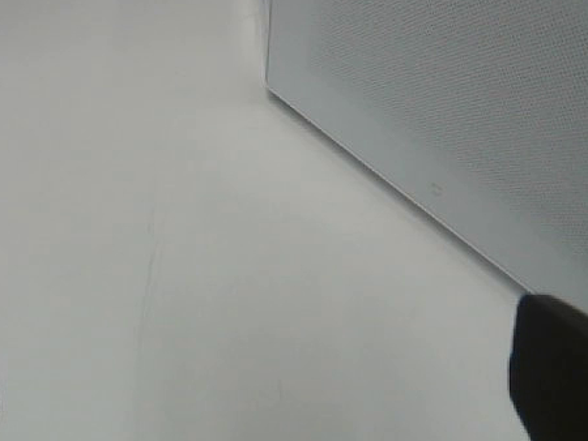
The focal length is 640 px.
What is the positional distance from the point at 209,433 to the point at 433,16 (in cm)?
26.2

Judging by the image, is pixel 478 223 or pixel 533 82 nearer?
pixel 533 82

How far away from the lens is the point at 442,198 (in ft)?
1.435

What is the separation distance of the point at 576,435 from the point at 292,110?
1.452 feet

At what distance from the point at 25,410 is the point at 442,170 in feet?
0.943

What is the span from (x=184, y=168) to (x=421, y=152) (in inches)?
6.81

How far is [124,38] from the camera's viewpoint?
573 mm

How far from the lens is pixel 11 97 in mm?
515

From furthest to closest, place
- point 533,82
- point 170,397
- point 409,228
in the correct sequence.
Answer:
point 409,228, point 170,397, point 533,82

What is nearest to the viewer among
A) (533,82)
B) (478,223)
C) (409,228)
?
(533,82)

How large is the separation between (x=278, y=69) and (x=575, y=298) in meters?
0.265

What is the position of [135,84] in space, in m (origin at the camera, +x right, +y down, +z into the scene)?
(-0.134, -0.115, 0.535)

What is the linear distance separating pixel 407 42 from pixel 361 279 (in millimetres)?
153

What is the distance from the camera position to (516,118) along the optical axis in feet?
1.164

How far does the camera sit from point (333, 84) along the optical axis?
459mm

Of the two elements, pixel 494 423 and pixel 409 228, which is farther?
pixel 409 228

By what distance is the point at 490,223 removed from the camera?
1.360ft

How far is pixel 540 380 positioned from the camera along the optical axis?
0.116 metres

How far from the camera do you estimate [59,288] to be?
15.98 inches

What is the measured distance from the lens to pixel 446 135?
401 mm

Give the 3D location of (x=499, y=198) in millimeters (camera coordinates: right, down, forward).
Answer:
(123, -13, 395)

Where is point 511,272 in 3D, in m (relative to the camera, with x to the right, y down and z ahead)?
(0.139, 0.033, 0.426)

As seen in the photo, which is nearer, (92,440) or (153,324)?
(92,440)
